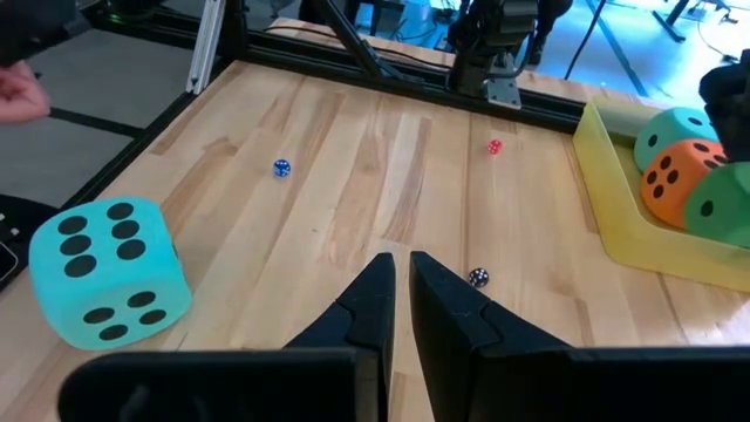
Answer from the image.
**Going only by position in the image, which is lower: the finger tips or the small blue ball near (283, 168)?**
In the image, the finger tips appear lower than the small blue ball near (283, 168).

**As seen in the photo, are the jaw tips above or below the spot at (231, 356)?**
In the photo, the jaw tips are above the spot at (231, 356).

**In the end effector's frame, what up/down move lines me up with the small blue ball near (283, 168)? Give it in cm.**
Go 5.3 centimeters down.

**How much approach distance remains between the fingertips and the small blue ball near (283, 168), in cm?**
Looks like 32.1 centimeters.

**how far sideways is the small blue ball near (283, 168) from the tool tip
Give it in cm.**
Close to 11.3 centimeters to the left.

